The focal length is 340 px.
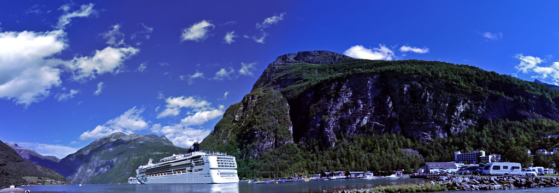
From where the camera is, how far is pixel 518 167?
260 ft

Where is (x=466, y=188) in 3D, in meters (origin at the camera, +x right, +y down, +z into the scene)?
(28.08, 13.88, 51.56)

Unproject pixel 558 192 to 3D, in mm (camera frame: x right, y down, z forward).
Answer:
(36769, 12592, 45188)

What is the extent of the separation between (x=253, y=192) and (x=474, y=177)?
45296mm

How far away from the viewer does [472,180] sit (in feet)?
192

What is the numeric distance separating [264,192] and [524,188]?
43.4 m

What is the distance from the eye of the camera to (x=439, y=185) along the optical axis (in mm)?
54500

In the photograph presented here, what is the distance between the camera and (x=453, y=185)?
53.3 m

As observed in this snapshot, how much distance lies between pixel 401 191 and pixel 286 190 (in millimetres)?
25095

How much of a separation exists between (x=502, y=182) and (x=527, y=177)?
11.7 meters

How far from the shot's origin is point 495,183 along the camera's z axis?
54969 millimetres

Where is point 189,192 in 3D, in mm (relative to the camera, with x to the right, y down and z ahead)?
(-19276, 20569, 73812)

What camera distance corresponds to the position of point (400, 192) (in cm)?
5038

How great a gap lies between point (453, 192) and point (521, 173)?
139 feet

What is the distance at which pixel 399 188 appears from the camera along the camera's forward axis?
51.4 m

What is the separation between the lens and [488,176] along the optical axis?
6731cm

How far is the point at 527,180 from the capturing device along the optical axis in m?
56.7
